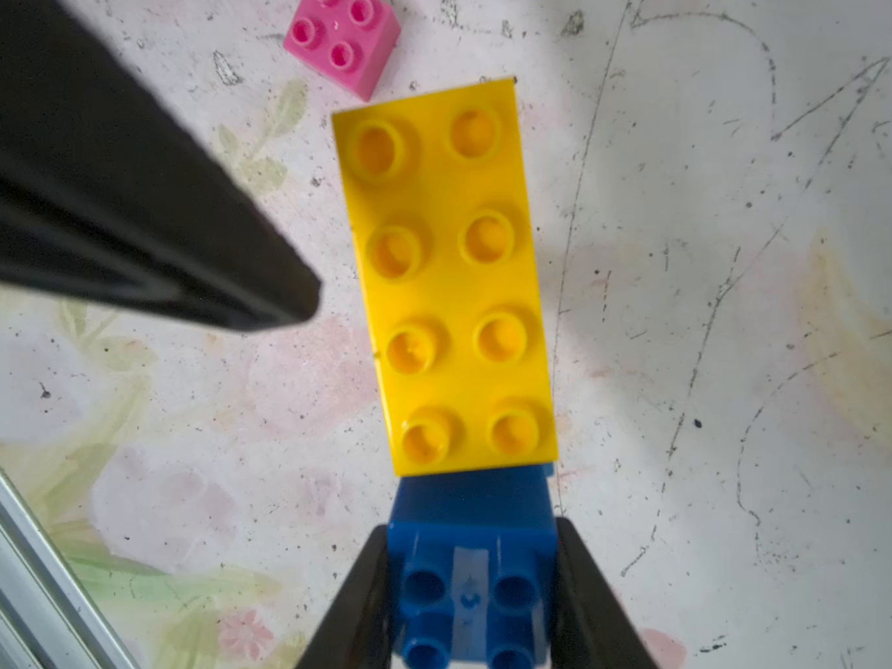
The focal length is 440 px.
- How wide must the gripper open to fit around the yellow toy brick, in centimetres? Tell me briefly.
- About 3.0 centimeters across.
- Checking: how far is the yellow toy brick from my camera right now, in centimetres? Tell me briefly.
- Estimated at 7.4 centimeters.
